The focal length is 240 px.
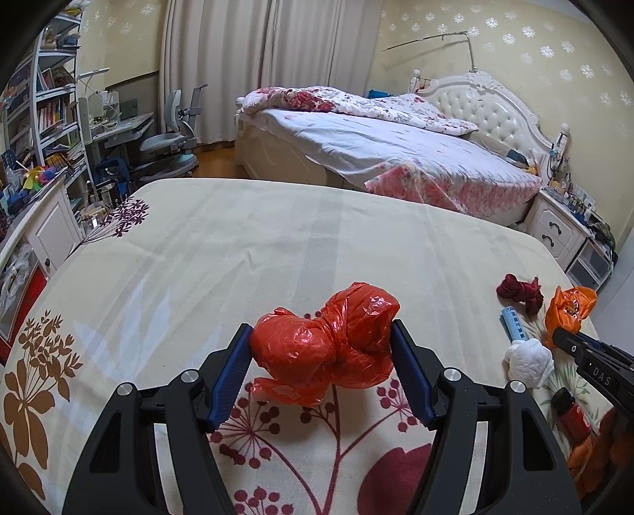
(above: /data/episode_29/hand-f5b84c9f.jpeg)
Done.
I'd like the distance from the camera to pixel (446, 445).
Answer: ~4.2cm
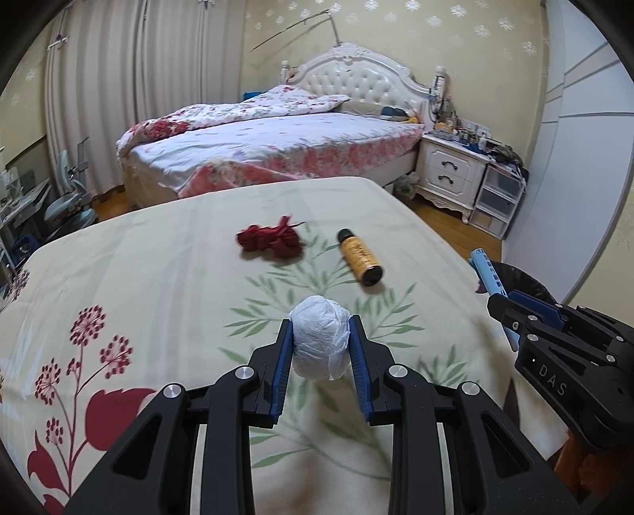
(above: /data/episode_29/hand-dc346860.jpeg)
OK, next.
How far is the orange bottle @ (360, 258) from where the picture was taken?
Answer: ~22.5cm
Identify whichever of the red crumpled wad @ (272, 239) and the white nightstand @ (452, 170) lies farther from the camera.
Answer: the white nightstand
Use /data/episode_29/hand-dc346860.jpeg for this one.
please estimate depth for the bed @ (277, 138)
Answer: ~74.7cm
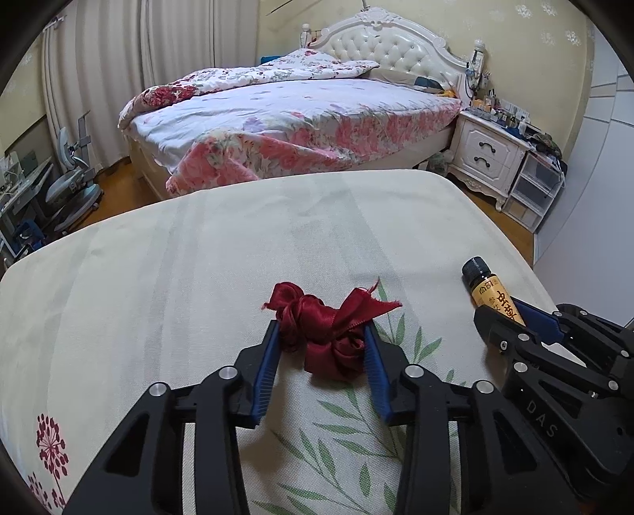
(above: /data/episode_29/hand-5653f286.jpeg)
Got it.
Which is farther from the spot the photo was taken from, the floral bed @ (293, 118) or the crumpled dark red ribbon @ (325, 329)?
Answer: the floral bed
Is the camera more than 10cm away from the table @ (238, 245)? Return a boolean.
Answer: true
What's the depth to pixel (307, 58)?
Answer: ~161.0cm
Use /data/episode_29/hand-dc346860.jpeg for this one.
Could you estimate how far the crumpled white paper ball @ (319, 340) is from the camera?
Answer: ~11.0cm
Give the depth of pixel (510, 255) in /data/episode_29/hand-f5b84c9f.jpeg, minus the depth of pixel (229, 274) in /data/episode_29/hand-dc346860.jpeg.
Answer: 5.4cm
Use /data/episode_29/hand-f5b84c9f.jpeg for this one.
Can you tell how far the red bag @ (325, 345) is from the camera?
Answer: ~9.8cm
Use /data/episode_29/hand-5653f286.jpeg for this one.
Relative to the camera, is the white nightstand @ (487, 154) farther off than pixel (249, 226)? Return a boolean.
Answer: true
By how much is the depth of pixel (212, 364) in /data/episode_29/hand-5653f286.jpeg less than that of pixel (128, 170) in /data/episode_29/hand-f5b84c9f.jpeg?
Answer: 148.3cm
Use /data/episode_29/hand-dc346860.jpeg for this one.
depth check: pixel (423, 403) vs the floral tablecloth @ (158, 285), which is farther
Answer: the floral tablecloth @ (158, 285)
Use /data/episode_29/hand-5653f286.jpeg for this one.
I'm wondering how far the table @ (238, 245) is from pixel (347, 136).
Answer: ~56.8cm
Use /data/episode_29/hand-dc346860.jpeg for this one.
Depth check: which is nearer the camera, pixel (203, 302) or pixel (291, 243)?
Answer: pixel (203, 302)
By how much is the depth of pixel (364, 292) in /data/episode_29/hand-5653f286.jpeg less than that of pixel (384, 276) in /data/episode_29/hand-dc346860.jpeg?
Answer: 12.7cm
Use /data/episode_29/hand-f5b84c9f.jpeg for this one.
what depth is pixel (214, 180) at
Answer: ~33.6cm
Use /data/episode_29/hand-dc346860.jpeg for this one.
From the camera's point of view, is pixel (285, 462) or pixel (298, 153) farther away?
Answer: pixel (298, 153)
